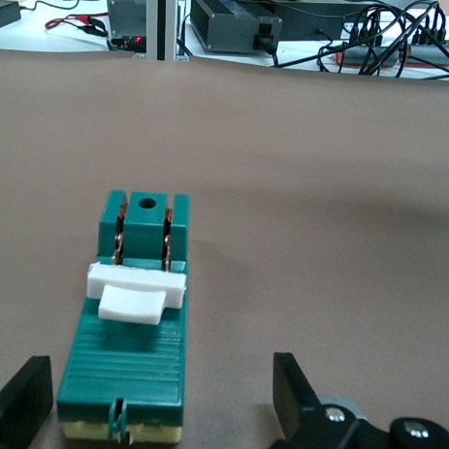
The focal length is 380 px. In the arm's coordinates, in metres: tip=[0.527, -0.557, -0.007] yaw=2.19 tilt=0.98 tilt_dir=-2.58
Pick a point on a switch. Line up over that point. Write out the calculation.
Switch: at (131, 323)
Going straight down, the gripper lands at: (164, 362)
Error right in the picture: about -0.013 m
Error up in the picture: about -0.002 m
Picture right, in the arm's axes = (cos(yaw), sin(yaw)) = (cos(2.19), sin(2.19)) = (-0.580, 0.814)
Picture up, in the arm's axes = (-sin(yaw), cos(yaw)) = (-0.814, -0.580)
Move = error right * picture right + error up * picture up = -0.013 * (-0.580, 0.814) + (-0.002) * (-0.814, -0.580) = (0.009, -0.009) m
Target = tip + move = (0.527, -0.557) + (0.009, -0.009) = (0.536, -0.566) m
Distance to move = sqrt(0.009^2 + (-0.009)^2) = 0.013 m
Already lined up (within 0.02 m)? 0.013 < 0.02, so yes
